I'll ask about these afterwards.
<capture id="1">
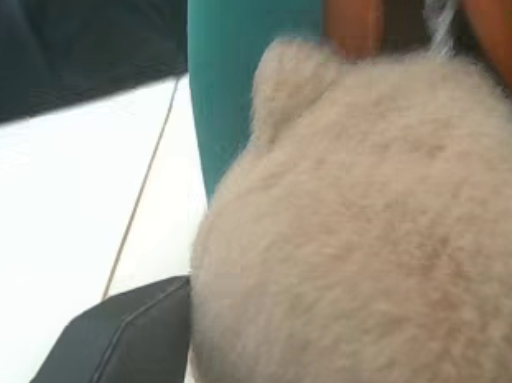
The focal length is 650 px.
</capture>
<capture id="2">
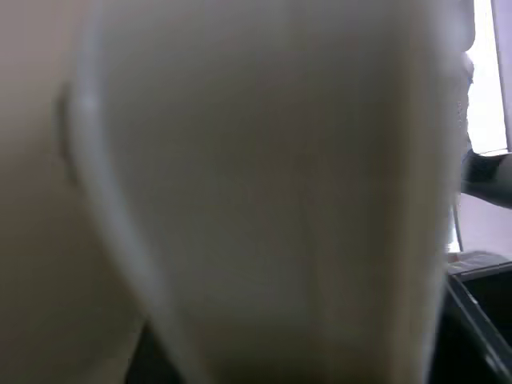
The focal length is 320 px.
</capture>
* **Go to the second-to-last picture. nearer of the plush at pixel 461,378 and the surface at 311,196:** the plush at pixel 461,378
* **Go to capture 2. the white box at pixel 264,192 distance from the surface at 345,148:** 0.034 m
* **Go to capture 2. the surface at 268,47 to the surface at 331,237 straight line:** 0.070 m
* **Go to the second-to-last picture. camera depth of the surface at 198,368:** 0.096 m
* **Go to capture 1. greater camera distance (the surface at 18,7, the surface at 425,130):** the surface at 18,7
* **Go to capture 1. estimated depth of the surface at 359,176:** 0.081 m
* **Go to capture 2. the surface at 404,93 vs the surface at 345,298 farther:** the surface at 404,93
